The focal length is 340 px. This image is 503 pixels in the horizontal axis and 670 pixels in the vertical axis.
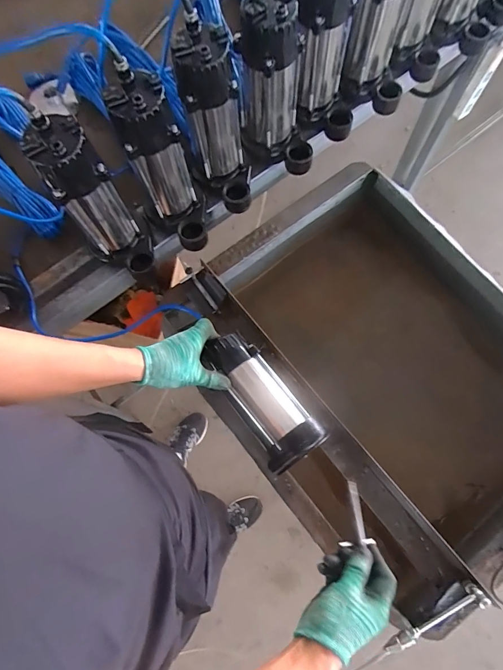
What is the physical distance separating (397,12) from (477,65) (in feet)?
1.687

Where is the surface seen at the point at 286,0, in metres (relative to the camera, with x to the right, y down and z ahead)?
(0.056, -0.499, 0.628)

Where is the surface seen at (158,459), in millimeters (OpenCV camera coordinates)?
(-126, 175, 442)

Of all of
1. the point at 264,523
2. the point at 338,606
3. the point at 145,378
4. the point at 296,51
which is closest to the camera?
the point at 338,606

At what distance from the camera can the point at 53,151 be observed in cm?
52.9

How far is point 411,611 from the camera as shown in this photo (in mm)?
525

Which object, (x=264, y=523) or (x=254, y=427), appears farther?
(x=264, y=523)

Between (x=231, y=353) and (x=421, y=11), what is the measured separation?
82.9 centimetres

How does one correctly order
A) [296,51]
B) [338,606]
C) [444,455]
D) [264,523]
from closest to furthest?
[338,606] → [296,51] → [444,455] → [264,523]

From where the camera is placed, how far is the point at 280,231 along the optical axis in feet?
2.483

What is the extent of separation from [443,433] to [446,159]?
4.799 feet

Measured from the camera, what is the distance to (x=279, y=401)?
0.541 metres

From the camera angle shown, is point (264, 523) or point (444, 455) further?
point (264, 523)

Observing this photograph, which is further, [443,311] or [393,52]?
[393,52]

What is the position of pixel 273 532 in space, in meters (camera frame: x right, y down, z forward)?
(0.084, 0.777, 1.201)

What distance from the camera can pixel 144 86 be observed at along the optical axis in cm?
57.5

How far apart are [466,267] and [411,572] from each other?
630 millimetres

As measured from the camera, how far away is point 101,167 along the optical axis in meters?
0.571

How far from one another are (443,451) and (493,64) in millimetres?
1103

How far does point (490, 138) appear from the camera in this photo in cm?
172.0

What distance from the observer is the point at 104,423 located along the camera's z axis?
491 mm

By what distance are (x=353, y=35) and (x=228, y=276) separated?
1.716 feet

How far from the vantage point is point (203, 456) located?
1355 mm
